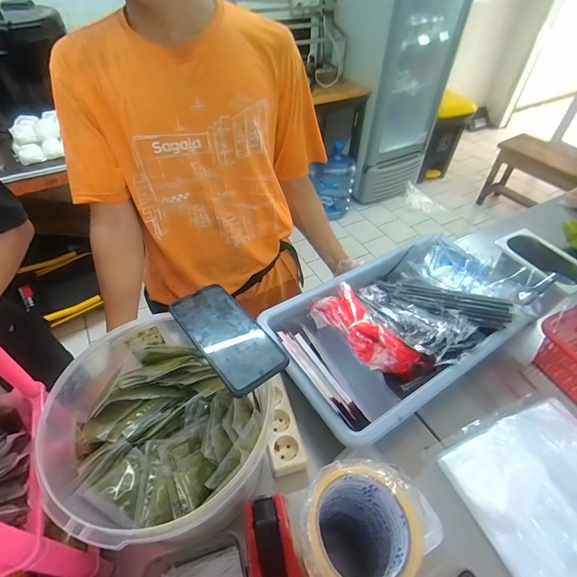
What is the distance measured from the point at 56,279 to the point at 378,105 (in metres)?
2.11

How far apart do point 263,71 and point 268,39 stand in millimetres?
59

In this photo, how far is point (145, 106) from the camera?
1.921ft

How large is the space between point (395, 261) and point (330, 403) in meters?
0.35

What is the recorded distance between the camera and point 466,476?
527 millimetres

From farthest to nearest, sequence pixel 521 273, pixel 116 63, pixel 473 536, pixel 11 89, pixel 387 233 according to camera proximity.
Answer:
pixel 387 233 > pixel 11 89 > pixel 521 273 > pixel 116 63 > pixel 473 536

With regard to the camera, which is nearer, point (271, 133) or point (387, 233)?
point (271, 133)

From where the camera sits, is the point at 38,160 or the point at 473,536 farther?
the point at 38,160

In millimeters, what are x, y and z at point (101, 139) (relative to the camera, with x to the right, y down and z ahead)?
(-316, -251, 594)

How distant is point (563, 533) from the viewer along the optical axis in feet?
1.60

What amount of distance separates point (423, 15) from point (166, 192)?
236.6 cm

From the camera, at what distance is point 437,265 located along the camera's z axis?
749 mm

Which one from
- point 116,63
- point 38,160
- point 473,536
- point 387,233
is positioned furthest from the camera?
point 387,233

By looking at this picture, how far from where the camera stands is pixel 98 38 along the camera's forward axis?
22.31 inches

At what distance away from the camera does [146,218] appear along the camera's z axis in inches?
26.28

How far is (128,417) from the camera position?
16.90 inches

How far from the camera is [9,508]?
320 millimetres

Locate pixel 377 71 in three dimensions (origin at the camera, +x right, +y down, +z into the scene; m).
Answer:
(0.564, -1.373, 2.223)

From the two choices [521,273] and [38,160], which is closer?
[521,273]

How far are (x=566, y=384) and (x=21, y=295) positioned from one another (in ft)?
6.82

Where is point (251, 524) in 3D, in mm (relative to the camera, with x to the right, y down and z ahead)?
(-46, 292, 435)

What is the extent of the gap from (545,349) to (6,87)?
2122mm

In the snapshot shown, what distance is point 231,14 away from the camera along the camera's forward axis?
593mm
